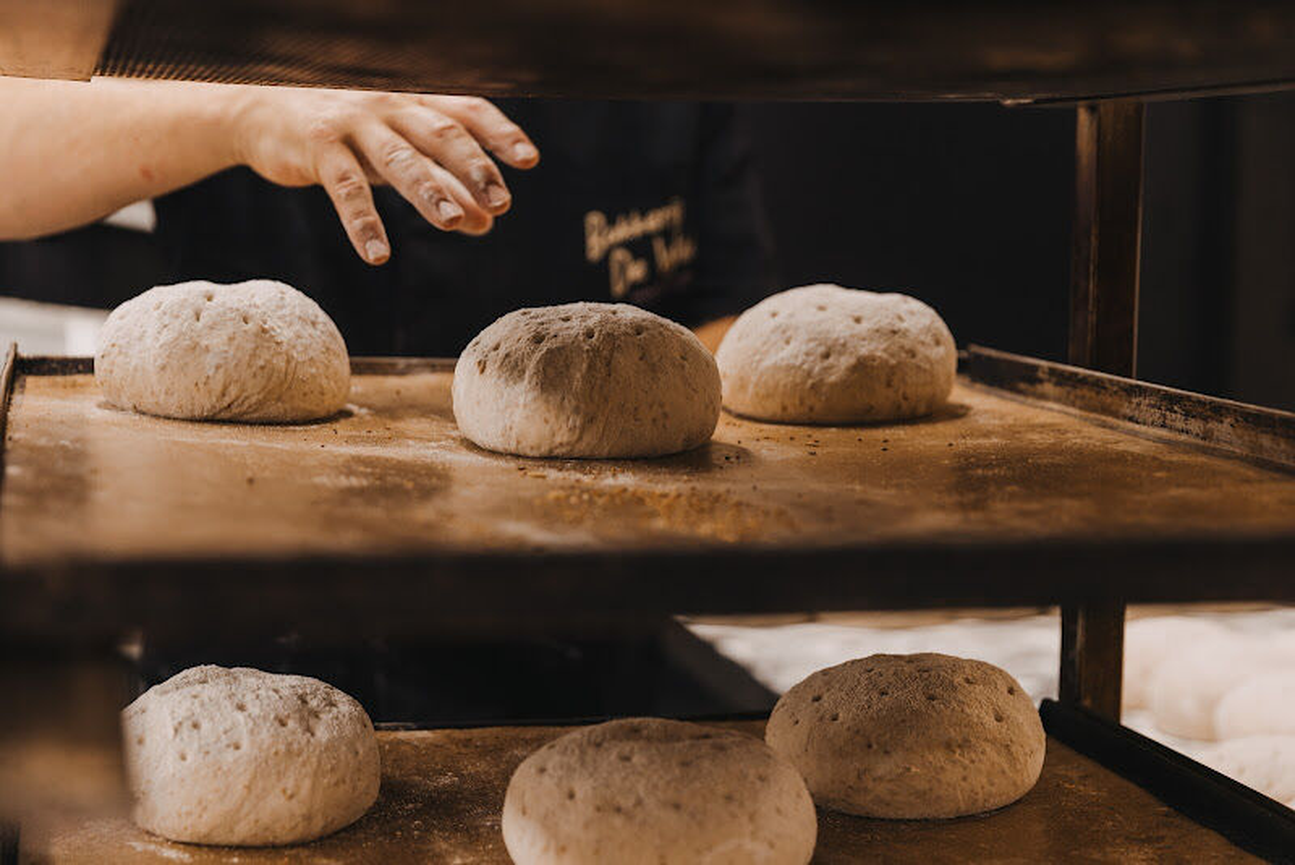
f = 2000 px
Q: Check the length of the round dough ball at (x=910, y=737). Answer in a sentence.
A: At its longest, the round dough ball at (x=910, y=737) measures roughly 165 mm.
Q: Let me know the depth of the round dough ball at (x=910, y=737). Answer in a sentence.
A: The camera sees the round dough ball at (x=910, y=737) at a depth of 1185 mm.
